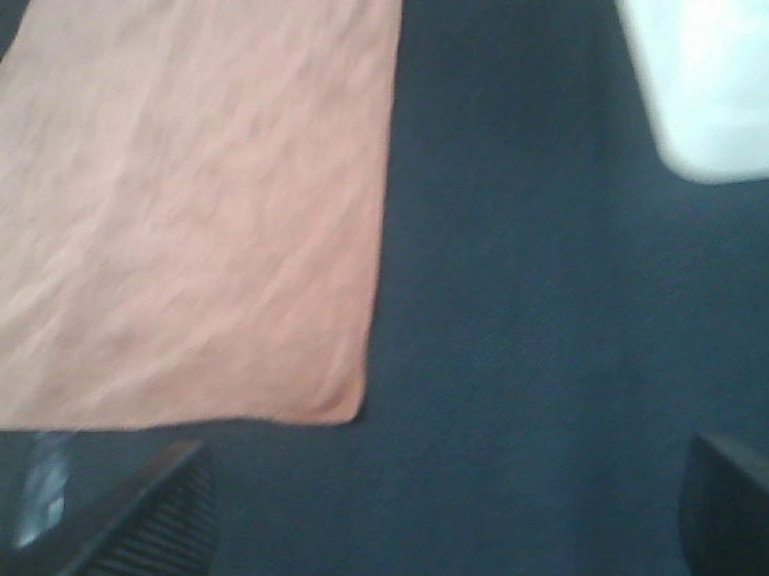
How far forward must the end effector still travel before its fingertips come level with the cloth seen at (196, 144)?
I'd say 15.1 in.
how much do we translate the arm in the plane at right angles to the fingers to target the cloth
It needs 6.3 in left and 0.3 in up.
